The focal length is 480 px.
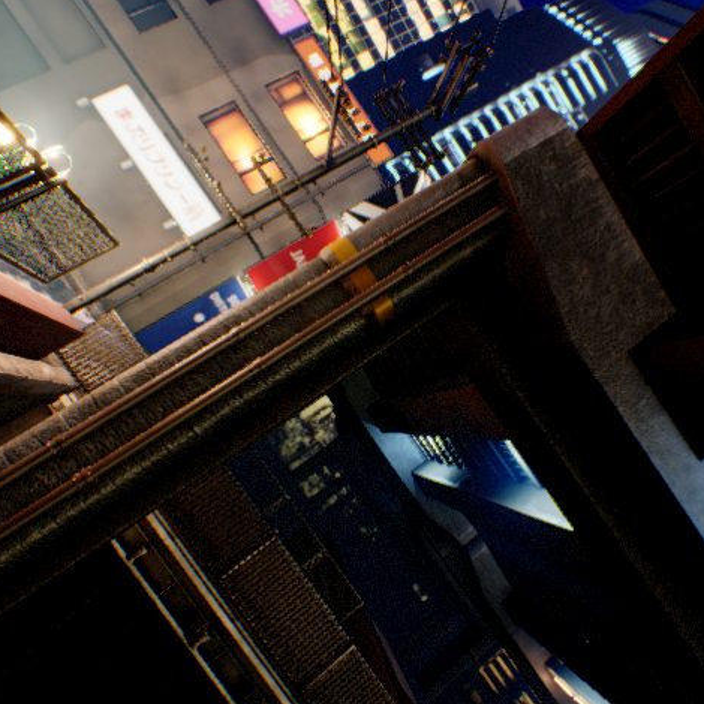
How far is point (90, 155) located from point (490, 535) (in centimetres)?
3243

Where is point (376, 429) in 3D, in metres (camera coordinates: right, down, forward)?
(1.81, 5.36, 32.86)

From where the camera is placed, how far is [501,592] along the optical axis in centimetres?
3229

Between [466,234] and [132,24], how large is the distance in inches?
758

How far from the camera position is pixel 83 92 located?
19299mm

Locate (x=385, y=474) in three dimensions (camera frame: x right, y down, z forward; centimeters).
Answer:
(251, 877, 3389)

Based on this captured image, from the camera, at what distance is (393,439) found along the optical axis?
108ft

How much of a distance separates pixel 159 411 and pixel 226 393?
1015 millimetres

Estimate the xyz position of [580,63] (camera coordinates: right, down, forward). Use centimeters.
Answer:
(2770, -3472, 5671)

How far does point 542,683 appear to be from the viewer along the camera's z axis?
32.4m

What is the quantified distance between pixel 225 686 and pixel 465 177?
11185 millimetres

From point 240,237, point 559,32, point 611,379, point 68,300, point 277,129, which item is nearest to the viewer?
point 611,379

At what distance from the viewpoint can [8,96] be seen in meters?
18.9

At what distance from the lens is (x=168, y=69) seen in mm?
19880

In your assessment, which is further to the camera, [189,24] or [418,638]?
[418,638]

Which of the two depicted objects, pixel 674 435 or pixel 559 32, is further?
pixel 559 32

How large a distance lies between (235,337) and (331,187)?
14.4 meters

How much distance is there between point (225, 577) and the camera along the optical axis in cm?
867

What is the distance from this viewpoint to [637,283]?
300 inches

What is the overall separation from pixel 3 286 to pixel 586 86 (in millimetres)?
67458

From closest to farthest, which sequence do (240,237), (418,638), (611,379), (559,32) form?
(611,379) → (240,237) → (559,32) → (418,638)

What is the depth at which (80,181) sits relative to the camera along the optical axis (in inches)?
739

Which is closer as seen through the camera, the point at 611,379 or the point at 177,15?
the point at 611,379
